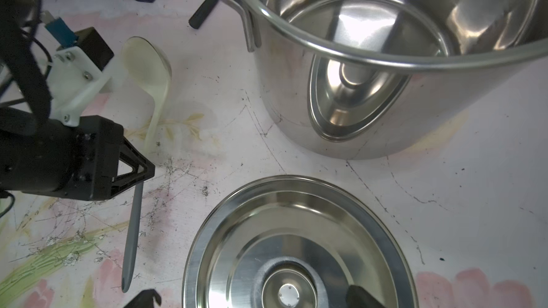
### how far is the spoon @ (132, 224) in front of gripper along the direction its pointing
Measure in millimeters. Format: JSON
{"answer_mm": 158}

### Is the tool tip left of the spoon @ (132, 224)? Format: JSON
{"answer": false}

